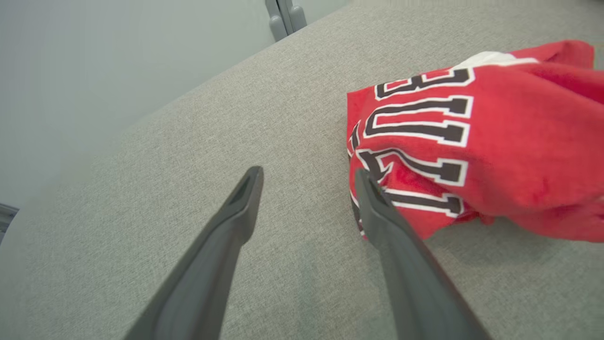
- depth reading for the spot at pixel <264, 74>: 0.308 metres
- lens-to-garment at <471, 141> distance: 0.100 metres
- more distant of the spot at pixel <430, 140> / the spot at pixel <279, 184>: the spot at pixel <279, 184>
